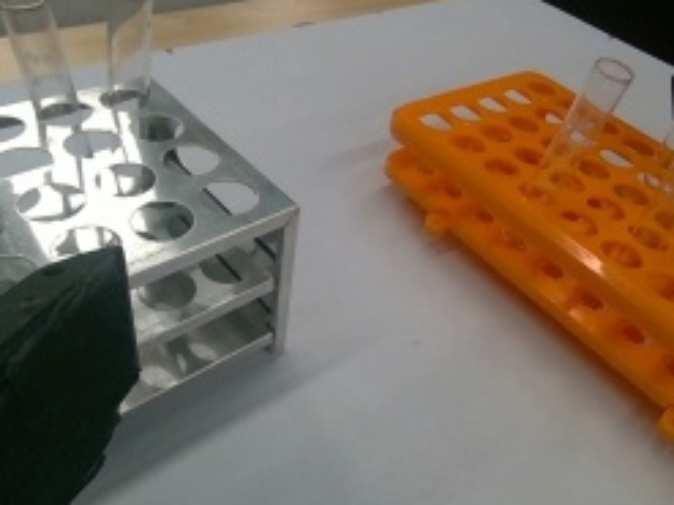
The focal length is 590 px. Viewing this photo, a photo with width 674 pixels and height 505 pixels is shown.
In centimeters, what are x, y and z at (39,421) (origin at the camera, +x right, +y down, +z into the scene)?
(-3.3, 1.9, 6.7)

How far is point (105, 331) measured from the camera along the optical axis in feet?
0.261

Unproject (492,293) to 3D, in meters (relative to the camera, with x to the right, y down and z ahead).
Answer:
(0.075, 0.020, 0.283)

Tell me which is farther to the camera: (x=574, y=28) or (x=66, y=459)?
(x=574, y=28)

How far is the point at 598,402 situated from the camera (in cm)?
24.3

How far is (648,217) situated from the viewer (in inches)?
10.24

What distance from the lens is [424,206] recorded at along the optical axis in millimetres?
302

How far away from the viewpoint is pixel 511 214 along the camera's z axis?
0.844 feet

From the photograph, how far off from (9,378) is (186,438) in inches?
6.22

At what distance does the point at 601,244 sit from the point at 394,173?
11.3 centimetres

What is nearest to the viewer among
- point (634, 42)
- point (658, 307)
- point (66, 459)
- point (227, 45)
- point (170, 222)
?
point (66, 459)

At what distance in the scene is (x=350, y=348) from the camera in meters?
0.249

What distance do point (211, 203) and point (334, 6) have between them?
44.1 centimetres

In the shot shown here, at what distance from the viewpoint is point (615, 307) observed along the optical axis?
9.03 inches

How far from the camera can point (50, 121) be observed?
8.32 inches

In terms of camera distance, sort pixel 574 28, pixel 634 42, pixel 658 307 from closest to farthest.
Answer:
pixel 658 307 < pixel 574 28 < pixel 634 42

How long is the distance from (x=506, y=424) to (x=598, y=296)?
6.4 cm

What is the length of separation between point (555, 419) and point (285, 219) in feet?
0.448

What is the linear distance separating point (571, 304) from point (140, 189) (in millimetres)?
180

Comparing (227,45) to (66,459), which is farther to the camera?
(227,45)

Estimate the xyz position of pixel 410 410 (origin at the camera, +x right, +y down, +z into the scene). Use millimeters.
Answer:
(29, 62, 229)

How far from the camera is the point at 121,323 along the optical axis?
3.29 inches

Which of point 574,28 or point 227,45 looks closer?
point 227,45
